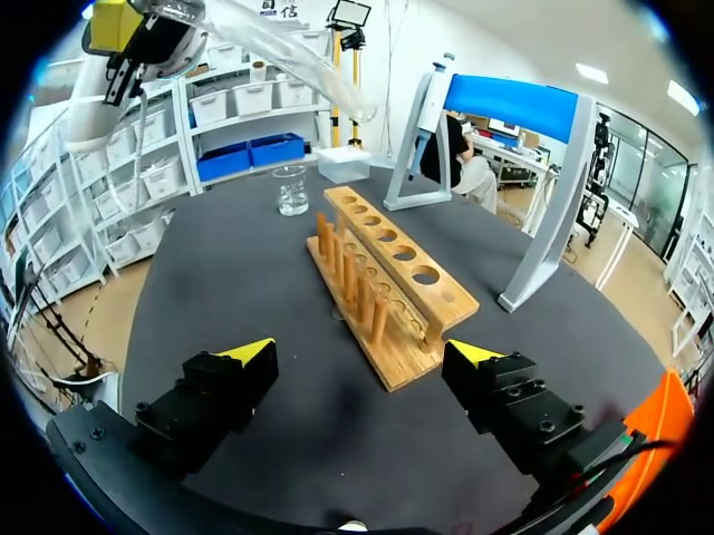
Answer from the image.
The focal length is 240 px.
Estimate the true distance between the wooden rack at (391, 290) and the surface at (177, 302). Report lengths in inches. Answer in a sentence.
=> The Euclidean distance from the wooden rack at (391, 290) to the surface at (177, 302) measures 11.4 inches.
The surface at (452, 91) vs the surface at (505, 86), which is nearer the lens? Answer in a sentence.
=> Of the surface at (452, 91) and the surface at (505, 86), the shallower in depth is the surface at (505, 86).
How much further away from here is the surface at (177, 302) than the surface at (319, 429) (inches)? Answer in a sentence.
=> Subtracting the depth of the surface at (319, 429) from that of the surface at (177, 302) gives 3.9 inches.
What depth does the camera see the wooden rack at (391, 290) at (inches)? Answer in a sentence.
=> The camera is separated from the wooden rack at (391, 290) by 10.3 inches.
Range to the surface at (198, 107) (inches)? Answer in a sentence.
=> The camera is separated from the surface at (198, 107) by 43.3 inches.
Between the surface at (452, 91) and the surface at (474, 252), what's the distance (inches)? Answer in a sentence.
=> A string stretched from the surface at (452, 91) to the surface at (474, 252) would measure 10.2 inches.
How far away does the surface at (474, 252) sit from the point where this was shot (inches)? Answer in a sentence.
=> From the viewpoint of this photo, the surface at (474, 252) is 13.4 inches away.
